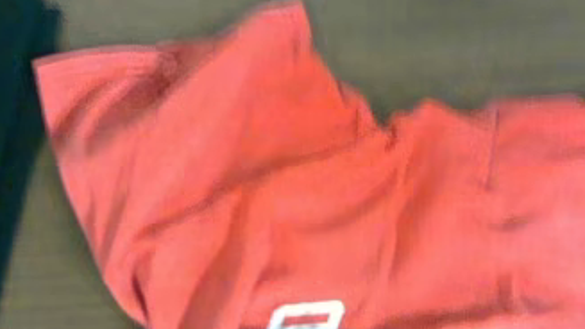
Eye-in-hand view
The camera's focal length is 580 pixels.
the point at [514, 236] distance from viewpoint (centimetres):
36.5
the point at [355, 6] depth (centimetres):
39.6
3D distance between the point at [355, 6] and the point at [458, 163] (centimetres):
12.5
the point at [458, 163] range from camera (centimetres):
35.8
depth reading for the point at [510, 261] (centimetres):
36.2
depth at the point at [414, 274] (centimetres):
33.5
